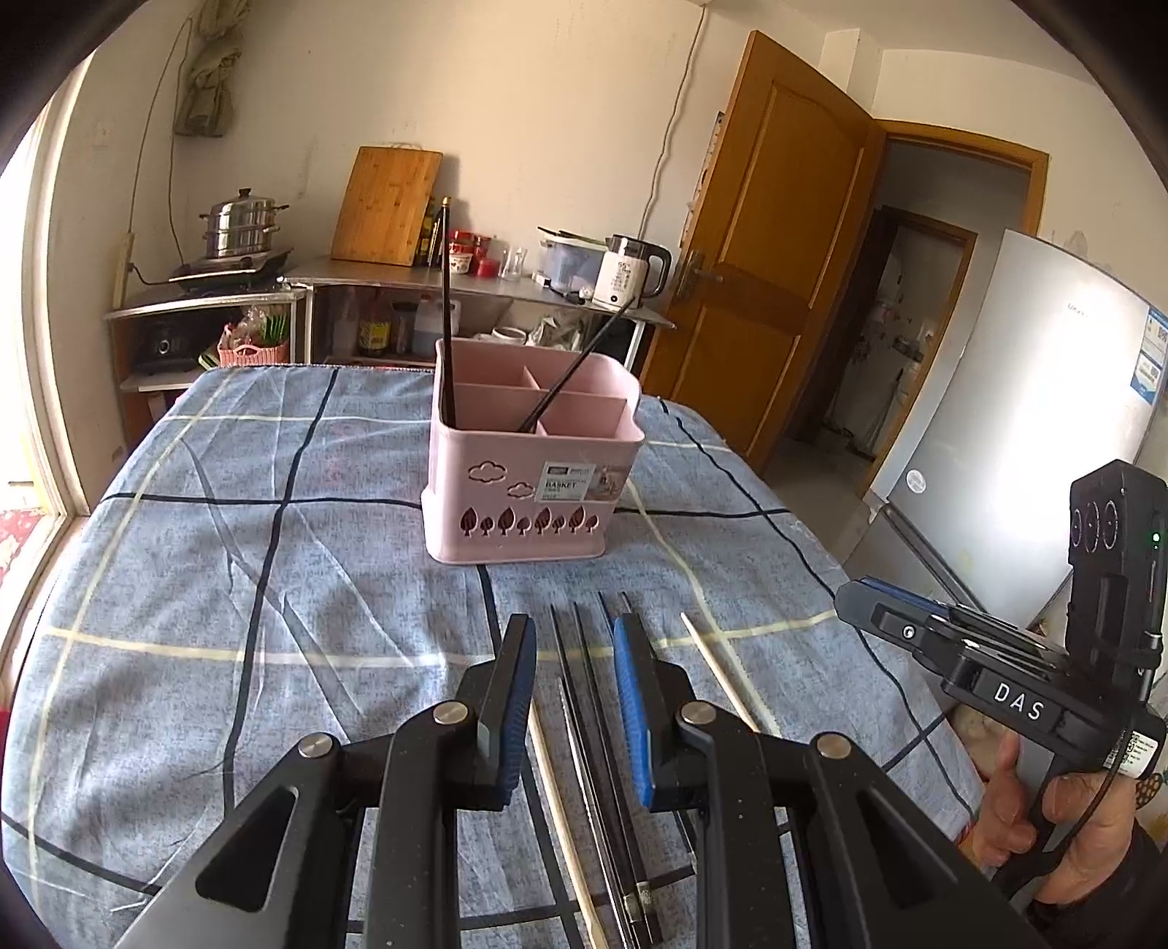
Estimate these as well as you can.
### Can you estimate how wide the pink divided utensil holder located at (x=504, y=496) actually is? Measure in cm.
14.3cm

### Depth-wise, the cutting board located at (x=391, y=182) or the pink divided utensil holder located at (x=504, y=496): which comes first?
The pink divided utensil holder

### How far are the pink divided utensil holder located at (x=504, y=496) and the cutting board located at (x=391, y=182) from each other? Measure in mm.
1488mm

